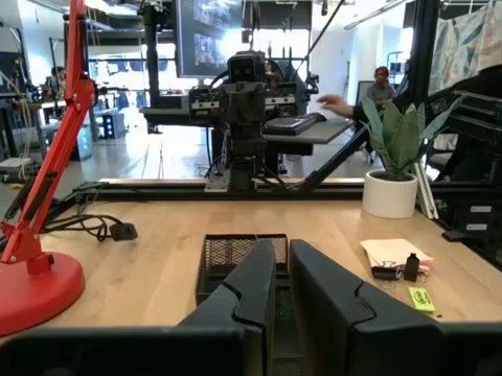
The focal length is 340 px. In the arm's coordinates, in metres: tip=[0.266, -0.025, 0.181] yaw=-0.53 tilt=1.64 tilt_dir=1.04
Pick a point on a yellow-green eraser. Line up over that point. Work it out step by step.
Yellow-green eraser: at (421, 299)
Spot straight below the gripper: below the picture
Error right in the picture: about 0.198 m
Error up in the picture: about 0.248 m
Picture right, in the arm's axes = (cos(yaw), sin(yaw)) = (cos(-0.53), sin(-0.53)) = (0.863, -0.506)
Picture up, in the arm's axes = (-sin(yaw), cos(yaw)) = (0.506, 0.863)
Move = error right * picture right + error up * picture up = 0.198 * (0.863, -0.506) + 0.248 * (0.506, 0.863) = (0.296, 0.114) m
Goal = tip + move = (0.266, -0.025) + (0.296, 0.114) = (0.562, 0.089) m
Distance to move = sqrt(0.296^2 + 0.114^2) = 0.317 m
Lined up before moving (within 0.02 m)? 0.317 >= 0.02, so no
